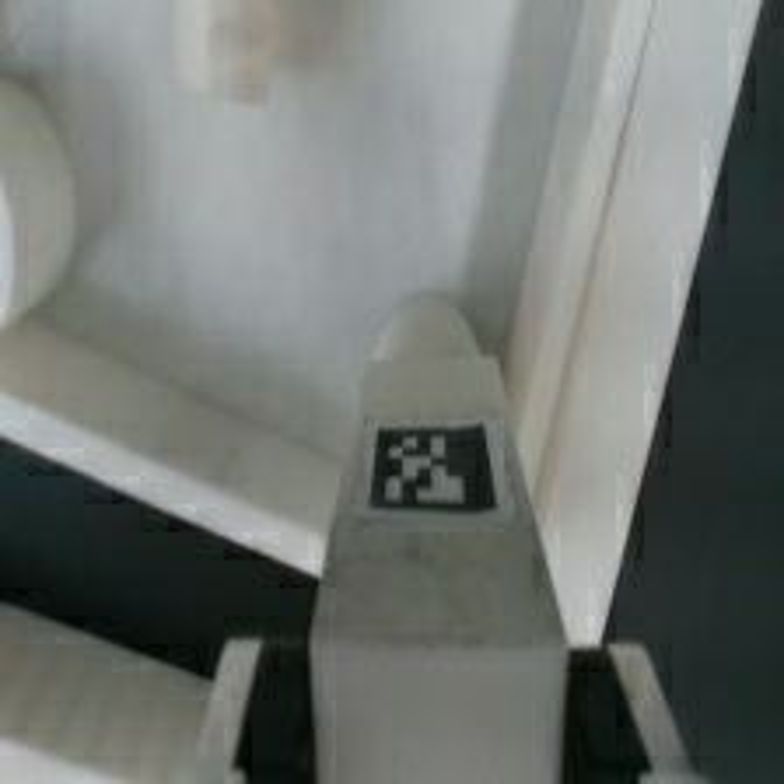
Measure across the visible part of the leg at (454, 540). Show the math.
Physical size ≈ 2.8 cm
Edges: (330, 540), (537, 540)
Size in pixels = 537 - 330 = 207 px
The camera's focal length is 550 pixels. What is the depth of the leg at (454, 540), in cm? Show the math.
Distance = focal length × physical size / size in pixels = 550 × 2.8 / 207 = 7.4 cm
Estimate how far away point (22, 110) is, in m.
0.138
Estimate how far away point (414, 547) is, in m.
0.075
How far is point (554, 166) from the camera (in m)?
0.136
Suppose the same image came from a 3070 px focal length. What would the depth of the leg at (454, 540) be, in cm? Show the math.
Distance = focal length × physical size / size in pixels = 3070 × 2.8 / 207 = 41.5 cm
